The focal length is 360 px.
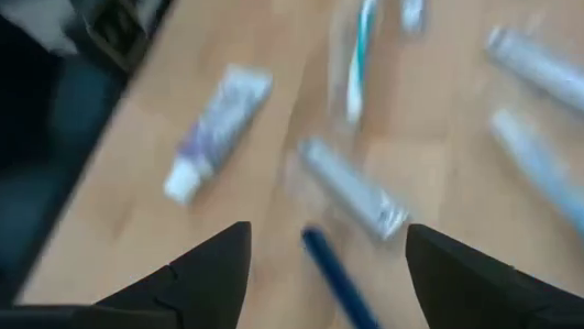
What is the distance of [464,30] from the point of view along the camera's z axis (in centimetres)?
20.9

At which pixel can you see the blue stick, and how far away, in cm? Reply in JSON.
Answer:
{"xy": [346, 292], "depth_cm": 15.7}

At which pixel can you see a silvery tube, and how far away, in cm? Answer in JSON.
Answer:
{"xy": [355, 189], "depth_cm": 17.6}

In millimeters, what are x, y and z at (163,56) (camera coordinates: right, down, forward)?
(-102, -85, 287)

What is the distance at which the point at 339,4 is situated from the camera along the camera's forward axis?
25.2 centimetres

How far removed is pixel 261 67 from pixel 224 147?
0.066 meters

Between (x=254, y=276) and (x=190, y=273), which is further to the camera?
(x=254, y=276)

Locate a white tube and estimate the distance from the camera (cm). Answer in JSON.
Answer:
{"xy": [218, 129], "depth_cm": 21.5}

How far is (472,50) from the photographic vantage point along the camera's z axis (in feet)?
0.659

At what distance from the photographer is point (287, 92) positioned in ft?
0.750

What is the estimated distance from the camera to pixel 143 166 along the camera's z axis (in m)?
0.238

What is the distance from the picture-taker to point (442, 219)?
0.163 m

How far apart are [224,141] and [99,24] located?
0.148 m

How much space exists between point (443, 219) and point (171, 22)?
0.268 meters

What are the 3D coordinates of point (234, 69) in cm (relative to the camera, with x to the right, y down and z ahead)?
(-4.0, -6.6, 25.3)

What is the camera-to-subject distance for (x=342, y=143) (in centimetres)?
19.9

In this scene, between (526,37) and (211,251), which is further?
(526,37)

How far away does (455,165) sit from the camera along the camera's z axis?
0.568 ft

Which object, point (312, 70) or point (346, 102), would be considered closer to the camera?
point (346, 102)

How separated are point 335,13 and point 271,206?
0.476 ft
